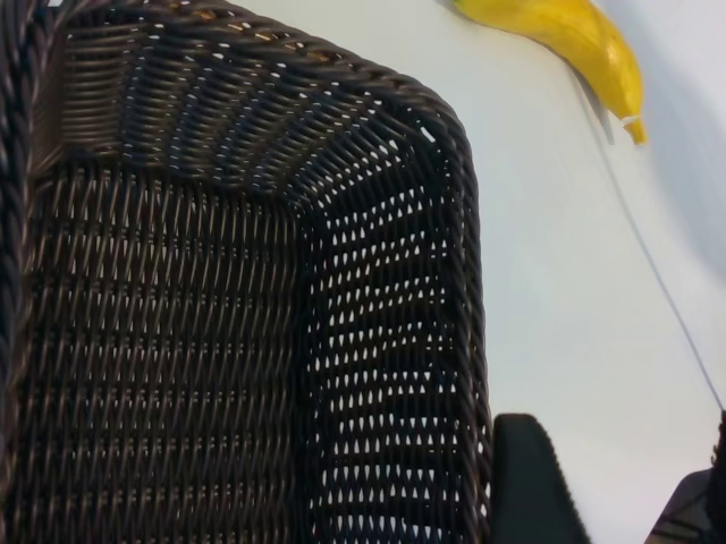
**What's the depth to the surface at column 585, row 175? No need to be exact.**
411 millimeters

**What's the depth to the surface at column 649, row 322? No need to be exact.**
431 millimeters

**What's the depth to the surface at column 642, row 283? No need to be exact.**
434 millimeters

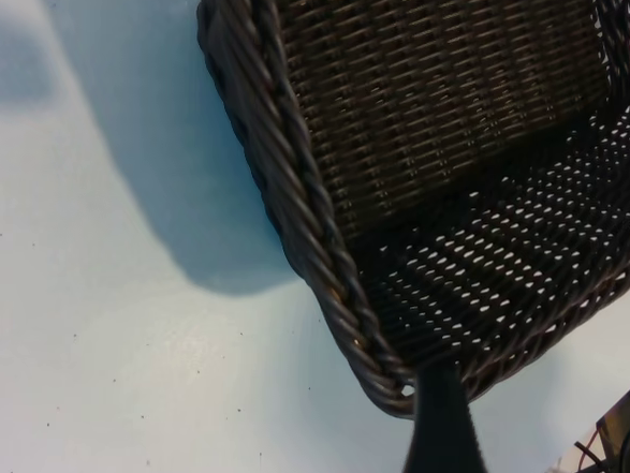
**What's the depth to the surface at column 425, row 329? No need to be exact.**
178 millimeters

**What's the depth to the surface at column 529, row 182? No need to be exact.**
225 millimeters

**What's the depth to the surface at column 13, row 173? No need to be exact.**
160 millimeters

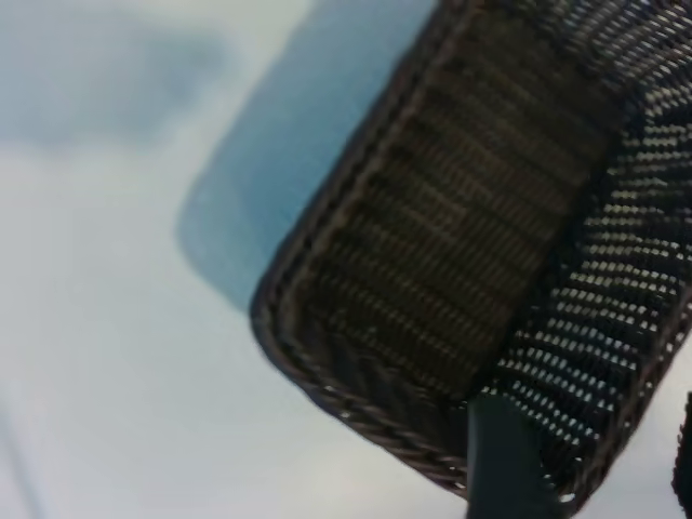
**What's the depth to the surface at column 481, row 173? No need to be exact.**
293 millimeters

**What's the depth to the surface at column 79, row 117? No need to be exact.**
246 millimeters

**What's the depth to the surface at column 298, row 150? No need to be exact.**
272 millimeters

